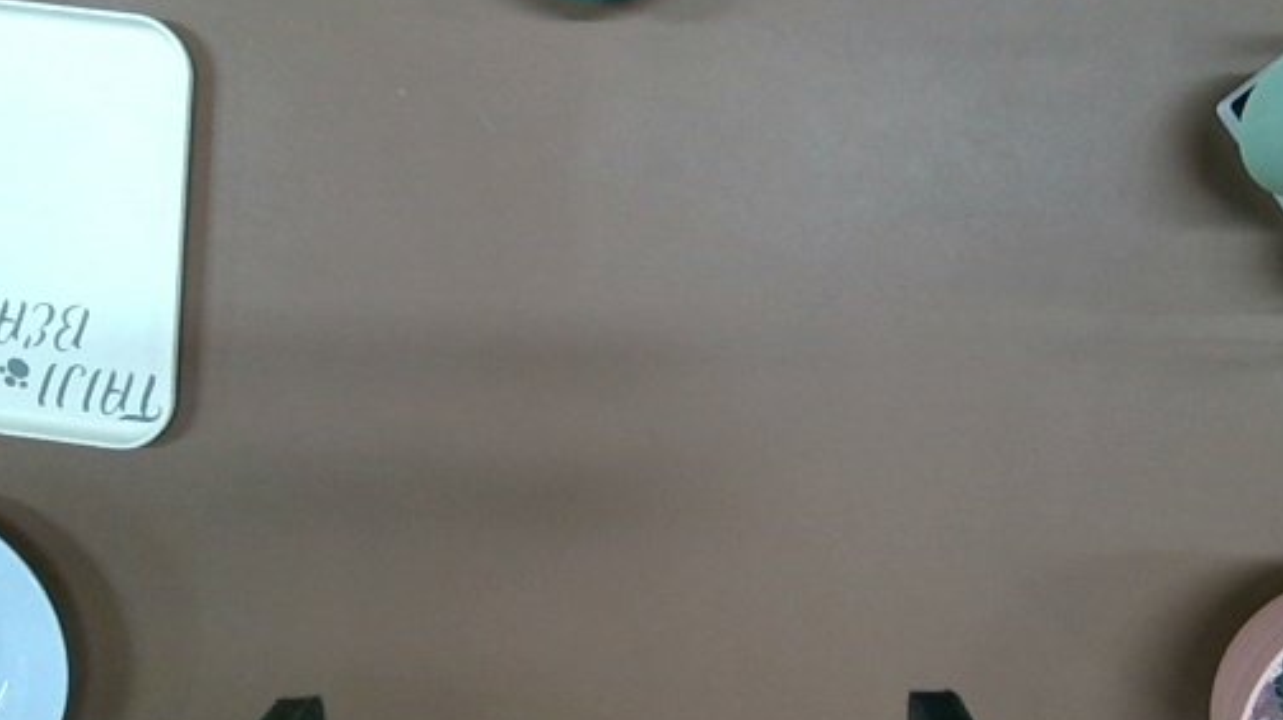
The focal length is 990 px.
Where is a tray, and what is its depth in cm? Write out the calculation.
Location: (26, 123)
Endpoints: (8, 434), (30, 4)
Apparent size = sqrt((30 - 8)^2 + (434 - 4)^2) = 431 px
Physical size: about 26.6 cm
Distance from the camera = focal length * physical size / apparent size = 990 * 26.6 / 431 = 61.1 cm
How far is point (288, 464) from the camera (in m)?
0.621
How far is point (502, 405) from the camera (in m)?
0.610
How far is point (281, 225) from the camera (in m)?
0.602
